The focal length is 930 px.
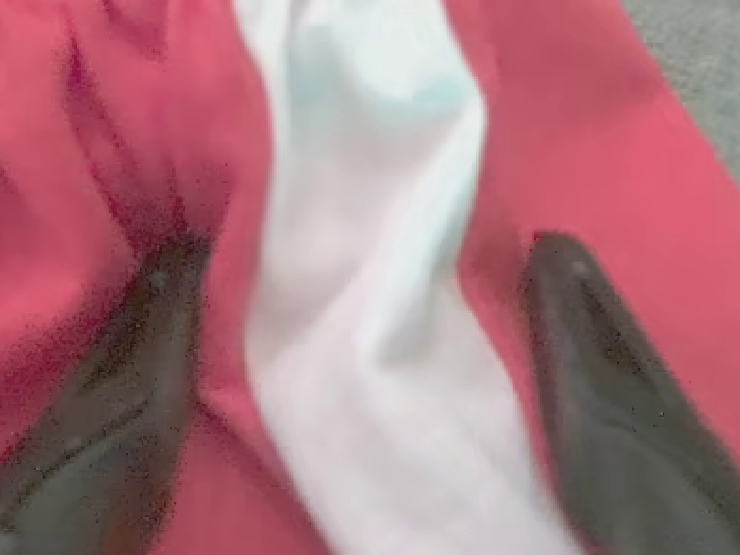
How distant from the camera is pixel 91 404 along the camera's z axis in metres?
0.088

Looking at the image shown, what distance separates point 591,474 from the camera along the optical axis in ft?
0.268

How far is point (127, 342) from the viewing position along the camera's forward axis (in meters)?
0.095

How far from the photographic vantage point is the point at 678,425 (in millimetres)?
84

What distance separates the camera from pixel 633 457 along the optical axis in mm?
82

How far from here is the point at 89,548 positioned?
0.077m

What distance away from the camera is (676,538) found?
0.250 feet

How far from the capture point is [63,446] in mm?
83
